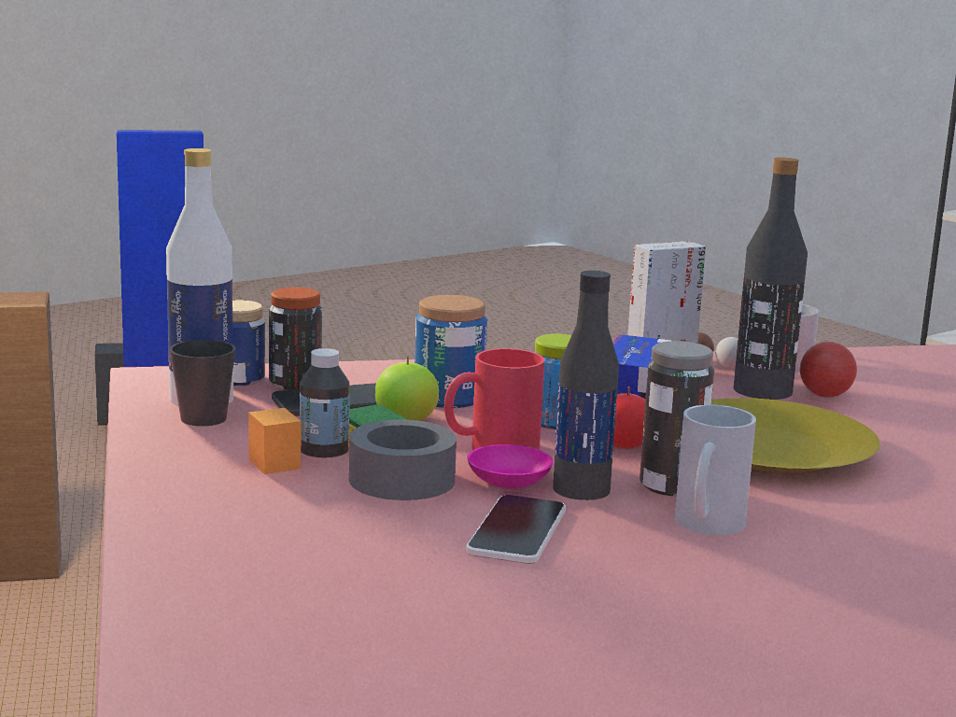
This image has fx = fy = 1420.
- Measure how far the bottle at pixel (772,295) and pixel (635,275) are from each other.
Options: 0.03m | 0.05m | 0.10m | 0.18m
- 0.18m
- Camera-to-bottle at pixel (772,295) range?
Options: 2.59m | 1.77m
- 1.77m
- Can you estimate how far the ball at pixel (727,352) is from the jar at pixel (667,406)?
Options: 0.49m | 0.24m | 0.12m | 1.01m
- 0.49m
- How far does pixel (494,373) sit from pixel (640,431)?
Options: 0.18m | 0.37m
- 0.18m
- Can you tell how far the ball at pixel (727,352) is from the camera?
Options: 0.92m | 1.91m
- 1.91m
